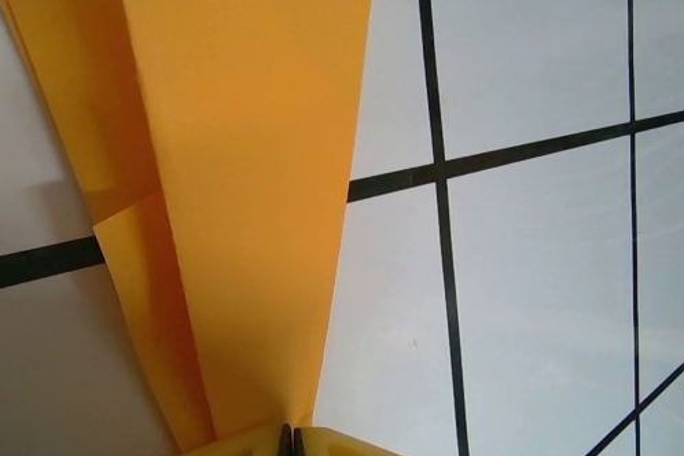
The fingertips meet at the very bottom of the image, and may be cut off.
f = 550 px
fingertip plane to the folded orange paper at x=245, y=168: 10 millimeters
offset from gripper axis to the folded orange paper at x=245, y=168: left by 7 millimeters, then up by 47 millimeters
